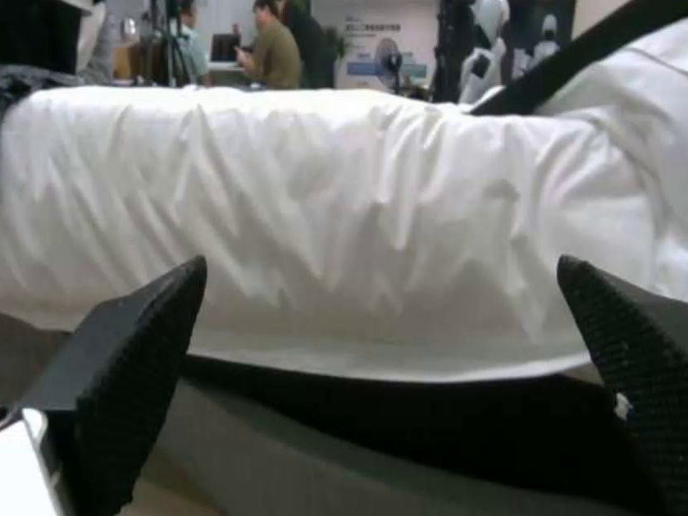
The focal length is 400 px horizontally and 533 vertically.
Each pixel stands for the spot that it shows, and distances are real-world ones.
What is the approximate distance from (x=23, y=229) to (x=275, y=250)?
0.495 meters

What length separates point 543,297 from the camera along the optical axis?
0.411 metres

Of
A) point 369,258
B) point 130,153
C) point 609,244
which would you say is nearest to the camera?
point 609,244

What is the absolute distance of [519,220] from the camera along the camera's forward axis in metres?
0.425

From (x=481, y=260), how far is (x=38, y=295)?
2.442 feet

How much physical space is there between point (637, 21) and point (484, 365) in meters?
0.328

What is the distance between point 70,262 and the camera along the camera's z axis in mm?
661

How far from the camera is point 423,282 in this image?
0.457 m

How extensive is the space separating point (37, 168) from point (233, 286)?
410mm

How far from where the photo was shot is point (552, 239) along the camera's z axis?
16.18 inches

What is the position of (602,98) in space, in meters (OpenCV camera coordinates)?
(0.281, -0.130, 0.433)

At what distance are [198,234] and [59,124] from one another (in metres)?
0.313

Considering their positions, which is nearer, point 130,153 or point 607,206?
point 607,206

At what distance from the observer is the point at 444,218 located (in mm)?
449

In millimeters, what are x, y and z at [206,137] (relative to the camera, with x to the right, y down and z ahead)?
(-197, -130, 577)

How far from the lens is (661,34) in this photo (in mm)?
424

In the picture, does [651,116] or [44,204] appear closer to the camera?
[651,116]

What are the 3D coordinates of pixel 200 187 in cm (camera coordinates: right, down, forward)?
(-20.6, -7.6, 57.9)

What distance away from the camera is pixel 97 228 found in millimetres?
640

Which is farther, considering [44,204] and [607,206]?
[44,204]

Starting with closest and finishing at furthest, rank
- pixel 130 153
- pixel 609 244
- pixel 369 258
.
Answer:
pixel 609 244
pixel 369 258
pixel 130 153

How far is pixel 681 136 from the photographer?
36.3cm

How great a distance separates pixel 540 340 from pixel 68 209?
2.326 ft
